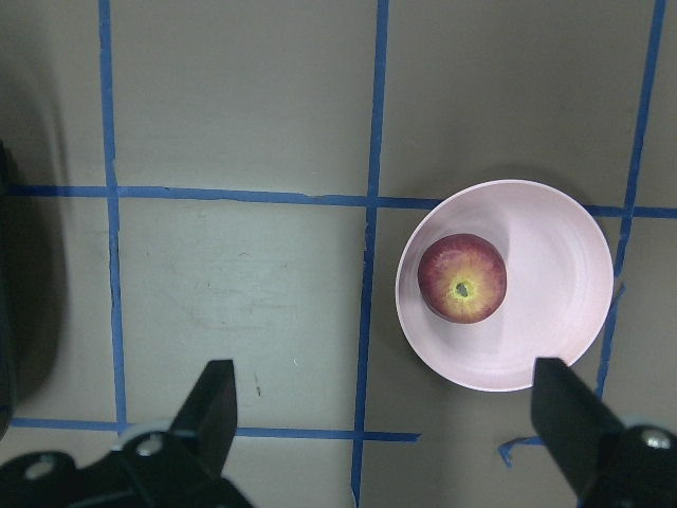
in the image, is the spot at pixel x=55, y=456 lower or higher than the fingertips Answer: lower
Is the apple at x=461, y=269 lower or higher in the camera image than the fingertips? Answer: higher
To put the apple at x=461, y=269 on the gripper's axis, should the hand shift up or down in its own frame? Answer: down
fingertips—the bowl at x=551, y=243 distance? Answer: ~13.8 inches
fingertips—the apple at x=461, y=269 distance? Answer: ~9.9 inches
